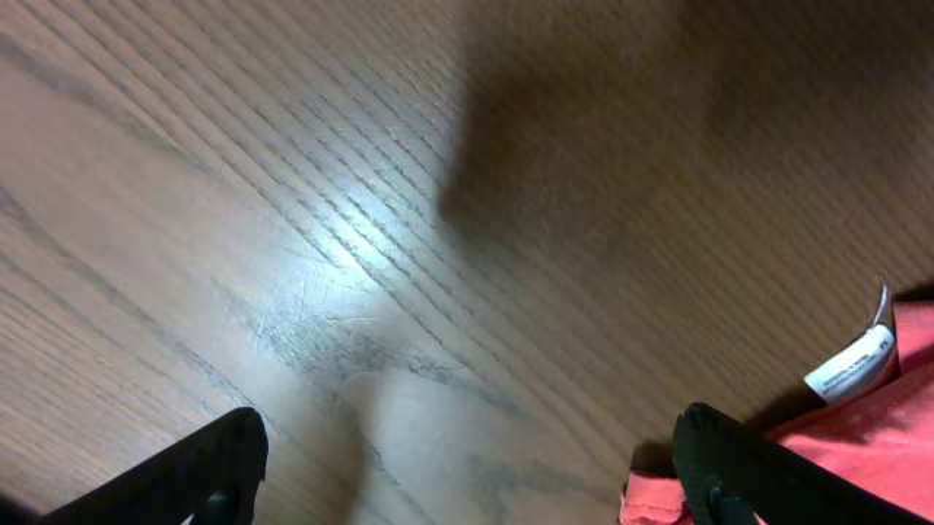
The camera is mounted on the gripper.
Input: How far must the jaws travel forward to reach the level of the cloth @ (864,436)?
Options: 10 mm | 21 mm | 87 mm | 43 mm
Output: 43 mm
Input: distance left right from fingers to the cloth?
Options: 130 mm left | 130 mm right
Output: 130 mm right
